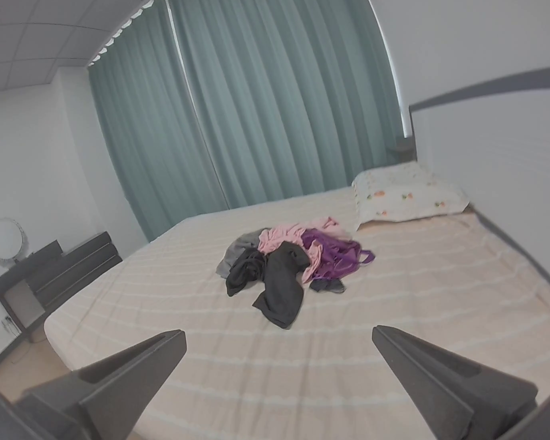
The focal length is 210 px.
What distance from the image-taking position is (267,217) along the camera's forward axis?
1242 mm

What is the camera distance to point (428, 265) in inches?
18.19

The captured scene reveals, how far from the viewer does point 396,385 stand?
0.239 meters

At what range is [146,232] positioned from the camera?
2.742m

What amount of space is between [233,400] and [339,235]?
546 millimetres

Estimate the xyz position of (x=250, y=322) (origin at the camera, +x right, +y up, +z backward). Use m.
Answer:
(-0.062, -0.253, -0.478)

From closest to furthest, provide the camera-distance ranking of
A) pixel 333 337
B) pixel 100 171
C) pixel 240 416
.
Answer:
1. pixel 240 416
2. pixel 333 337
3. pixel 100 171

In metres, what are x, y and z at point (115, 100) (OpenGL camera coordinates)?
(-2.015, 1.543, -2.002)

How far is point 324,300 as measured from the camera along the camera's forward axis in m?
0.480

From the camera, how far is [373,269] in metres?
0.526

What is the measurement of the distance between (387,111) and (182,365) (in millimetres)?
1884

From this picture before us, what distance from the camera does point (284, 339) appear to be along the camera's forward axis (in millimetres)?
401

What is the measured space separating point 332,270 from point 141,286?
0.827 meters

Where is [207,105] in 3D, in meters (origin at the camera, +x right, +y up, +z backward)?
(-0.623, 1.068, -1.734)

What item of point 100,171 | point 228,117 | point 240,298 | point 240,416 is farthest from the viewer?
point 100,171

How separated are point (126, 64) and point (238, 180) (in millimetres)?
2044

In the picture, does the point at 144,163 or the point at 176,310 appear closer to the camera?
the point at 176,310

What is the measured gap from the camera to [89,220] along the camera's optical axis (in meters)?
2.197

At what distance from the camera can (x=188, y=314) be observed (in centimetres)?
56.4

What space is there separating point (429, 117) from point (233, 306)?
1198 millimetres

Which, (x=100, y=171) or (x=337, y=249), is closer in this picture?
(x=337, y=249)

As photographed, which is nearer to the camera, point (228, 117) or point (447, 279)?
point (447, 279)

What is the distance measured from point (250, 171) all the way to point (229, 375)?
5.700 feet
